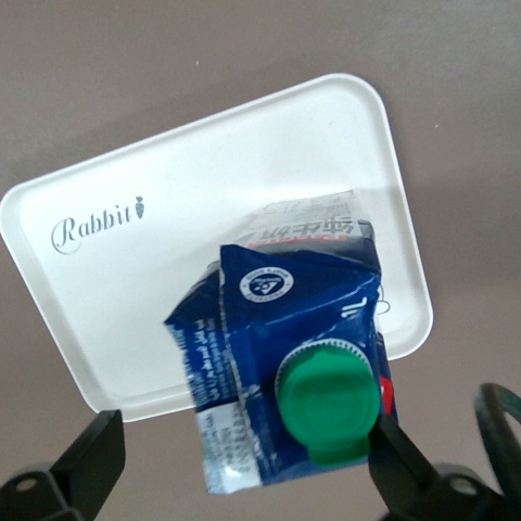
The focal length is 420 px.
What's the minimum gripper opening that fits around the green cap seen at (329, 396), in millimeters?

Something like 29 millimeters.

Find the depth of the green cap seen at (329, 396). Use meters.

Estimated at 0.122 meters.

